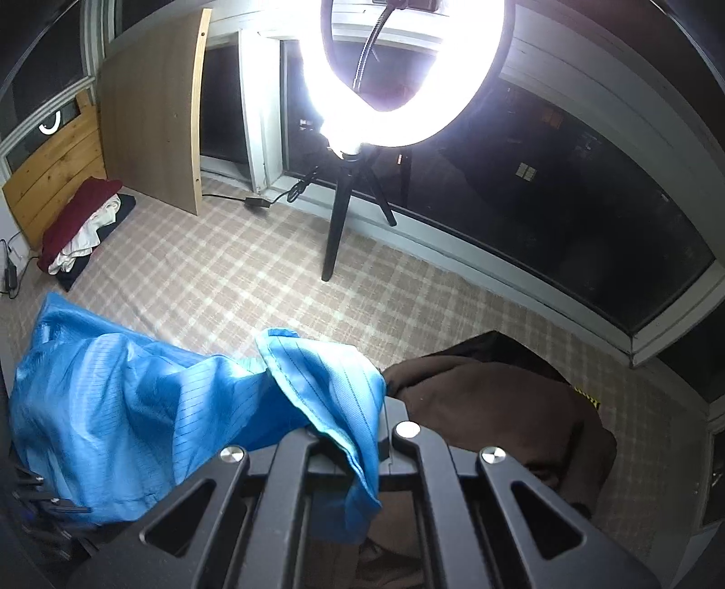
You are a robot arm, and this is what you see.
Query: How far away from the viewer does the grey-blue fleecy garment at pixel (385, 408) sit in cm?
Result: This photo doesn't show any grey-blue fleecy garment.
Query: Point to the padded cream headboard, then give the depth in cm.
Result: I can't answer that: there isn't a padded cream headboard in the photo.
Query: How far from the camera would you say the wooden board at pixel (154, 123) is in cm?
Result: 36.7 centimetres
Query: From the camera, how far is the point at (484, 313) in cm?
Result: 42.6 centimetres
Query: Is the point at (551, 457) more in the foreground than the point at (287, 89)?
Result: yep
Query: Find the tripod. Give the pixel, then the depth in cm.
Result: (338, 236), 39.0 centimetres
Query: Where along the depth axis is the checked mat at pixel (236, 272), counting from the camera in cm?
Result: 41.9 centimetres
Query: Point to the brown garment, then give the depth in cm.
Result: (490, 408), 23.5 centimetres
